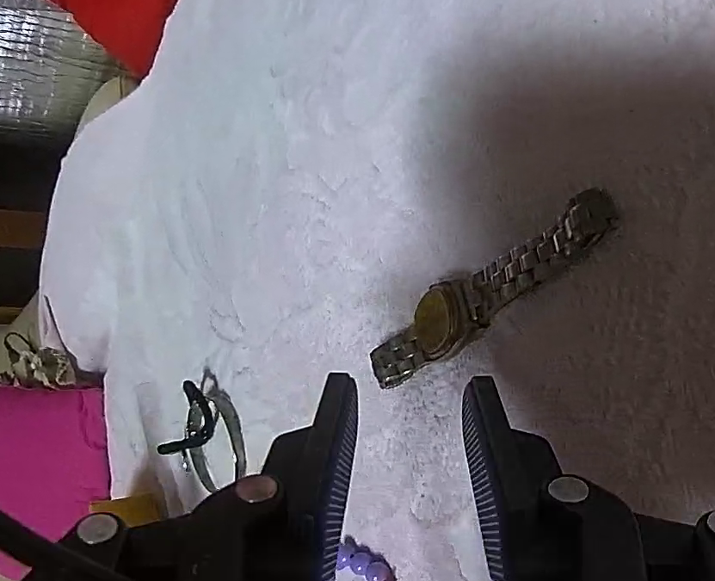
With the spot at (337, 307) as zero, what's the depth of the spot at (132, 391) in centimetres? 32
With the spot at (490, 34) as zero, what's the depth of the spot at (89, 126) in centimetres? 49
With the spot at (435, 232) as zero, what's the depth of the spot at (108, 186) in centimetres? 41
The spot at (132, 391) from the spot at (490, 34), distance in centimetres? 51
camera to the spot at (357, 45) distance pls
Use centimetres. 20
